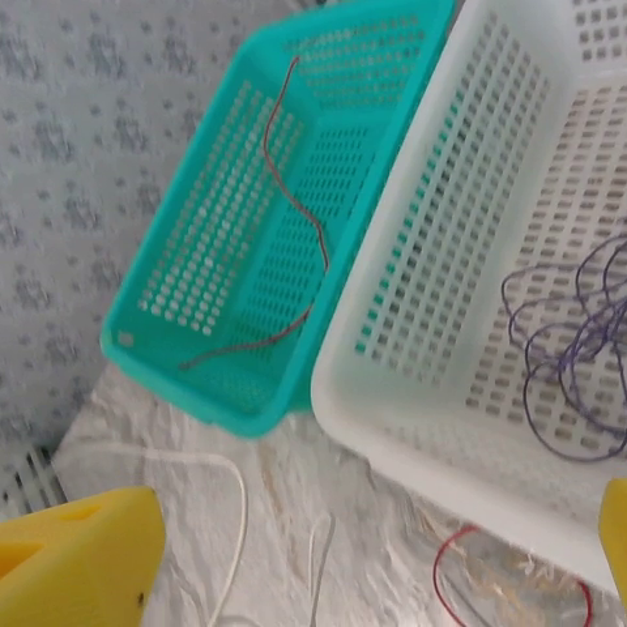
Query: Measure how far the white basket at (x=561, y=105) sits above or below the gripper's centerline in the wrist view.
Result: up: 5.1 cm
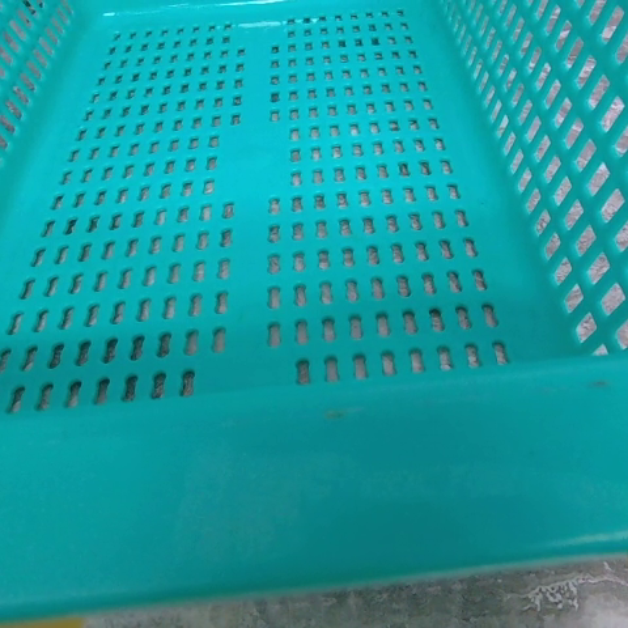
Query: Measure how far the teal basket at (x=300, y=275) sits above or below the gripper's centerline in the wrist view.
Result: up: 0.5 cm
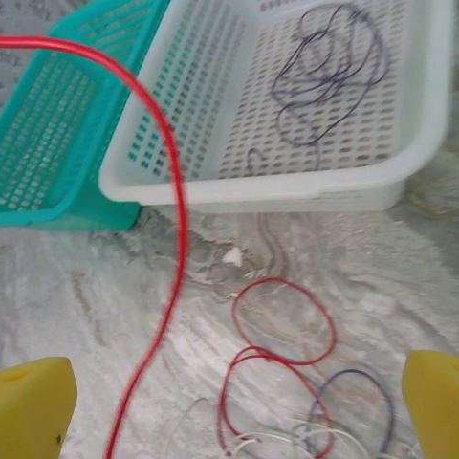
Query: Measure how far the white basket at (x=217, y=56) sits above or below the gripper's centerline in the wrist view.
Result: up: 7.0 cm
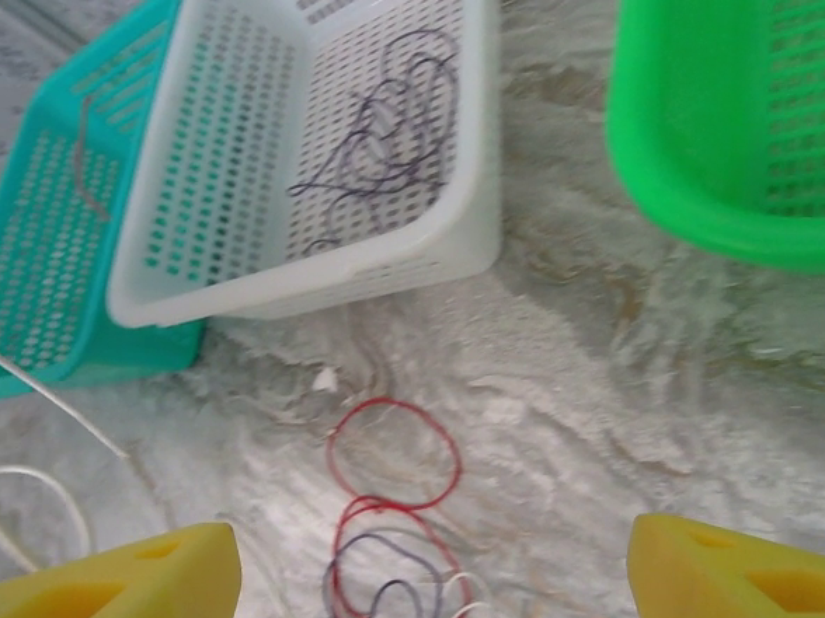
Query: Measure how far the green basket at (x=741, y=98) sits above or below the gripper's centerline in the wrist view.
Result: up: 6.4 cm
